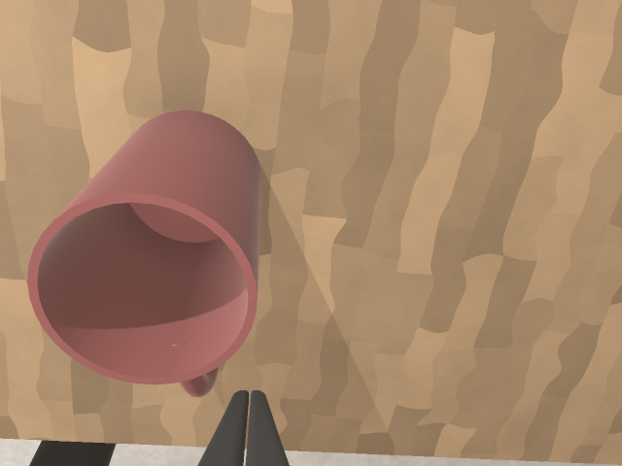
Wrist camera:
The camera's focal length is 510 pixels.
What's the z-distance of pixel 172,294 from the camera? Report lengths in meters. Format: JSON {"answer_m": 0.221}
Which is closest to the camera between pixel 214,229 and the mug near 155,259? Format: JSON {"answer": "pixel 214,229"}
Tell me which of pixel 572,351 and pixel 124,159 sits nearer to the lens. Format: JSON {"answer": "pixel 124,159"}
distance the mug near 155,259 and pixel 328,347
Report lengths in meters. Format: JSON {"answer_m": 0.122}
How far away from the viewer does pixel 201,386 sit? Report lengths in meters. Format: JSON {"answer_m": 0.199}
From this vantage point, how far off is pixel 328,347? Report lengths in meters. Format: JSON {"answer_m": 0.308}
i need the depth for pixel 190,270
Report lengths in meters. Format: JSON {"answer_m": 0.240}
